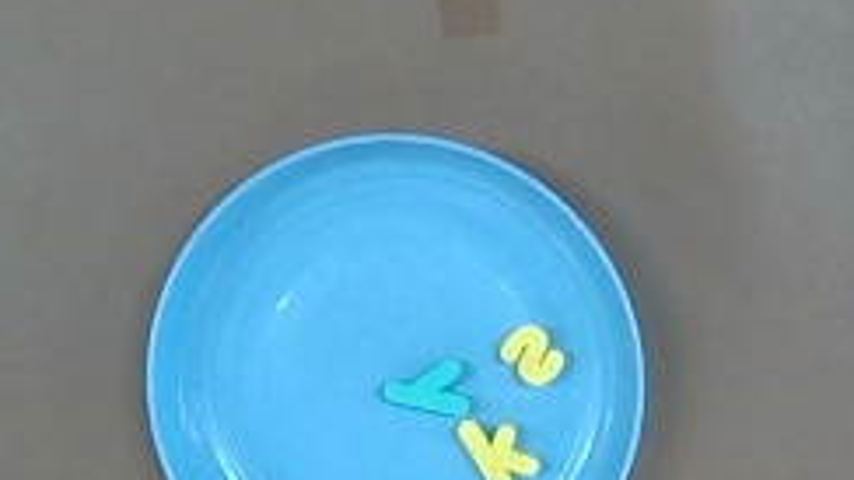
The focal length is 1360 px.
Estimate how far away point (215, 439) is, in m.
0.554
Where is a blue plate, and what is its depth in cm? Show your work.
Pixel: (376, 264)
Edges: (148, 381), (642, 381)
Apparent size = 642 − 148 = 494 px
Physical size ≈ 19.7 cm
Depth = focal length × physical size ÷ apparent size = 1360 × 19.7 ÷ 494 = 54.2 cm
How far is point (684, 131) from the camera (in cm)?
55.1
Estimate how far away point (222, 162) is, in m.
0.552
